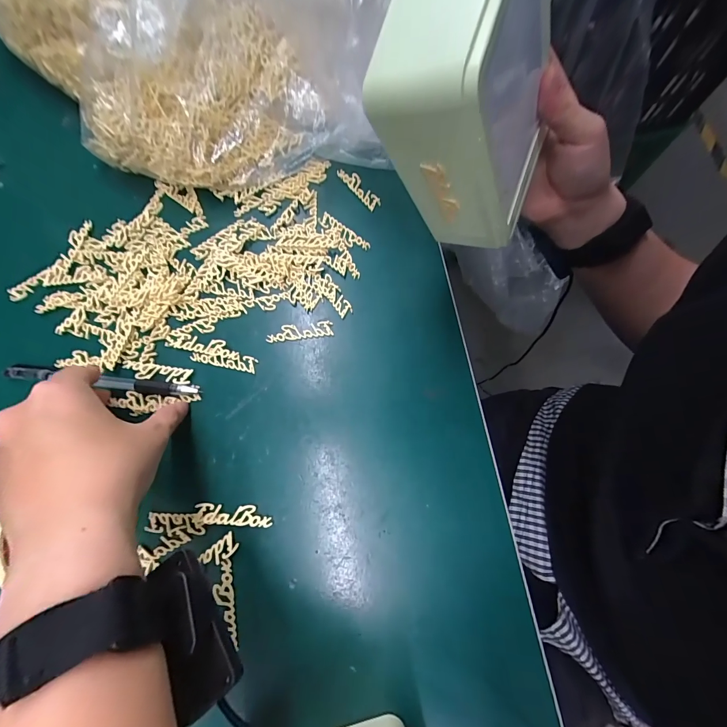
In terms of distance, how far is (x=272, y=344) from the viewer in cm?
28.8

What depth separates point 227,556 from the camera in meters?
0.243

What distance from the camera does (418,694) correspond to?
0.735ft

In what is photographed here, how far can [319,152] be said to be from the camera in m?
0.310

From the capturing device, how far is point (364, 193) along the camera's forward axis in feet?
1.064

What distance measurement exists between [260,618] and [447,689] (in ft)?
0.433

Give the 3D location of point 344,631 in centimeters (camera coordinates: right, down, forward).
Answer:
(-1.3, 18.1, 23.3)

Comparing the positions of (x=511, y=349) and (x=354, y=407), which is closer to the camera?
(x=354, y=407)

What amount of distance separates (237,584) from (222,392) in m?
0.139

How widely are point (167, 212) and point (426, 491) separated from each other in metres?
0.339

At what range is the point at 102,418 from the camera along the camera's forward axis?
0.197 m

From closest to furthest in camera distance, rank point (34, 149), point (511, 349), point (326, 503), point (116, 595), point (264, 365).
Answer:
point (116, 595)
point (326, 503)
point (264, 365)
point (34, 149)
point (511, 349)

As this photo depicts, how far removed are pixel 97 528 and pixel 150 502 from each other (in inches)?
4.55

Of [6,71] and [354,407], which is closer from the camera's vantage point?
[354,407]

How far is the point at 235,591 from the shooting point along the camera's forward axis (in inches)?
9.43

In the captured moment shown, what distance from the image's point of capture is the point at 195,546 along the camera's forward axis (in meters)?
0.245

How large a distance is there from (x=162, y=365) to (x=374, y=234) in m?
0.213

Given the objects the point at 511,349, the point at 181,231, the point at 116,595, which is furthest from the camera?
the point at 511,349

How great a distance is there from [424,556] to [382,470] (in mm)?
65

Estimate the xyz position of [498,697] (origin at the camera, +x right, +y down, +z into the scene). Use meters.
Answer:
(0.087, 0.217, 0.224)

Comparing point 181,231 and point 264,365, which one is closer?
point 264,365

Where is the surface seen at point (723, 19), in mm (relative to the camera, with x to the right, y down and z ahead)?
(622, -595, 598)

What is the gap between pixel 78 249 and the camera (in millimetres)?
314
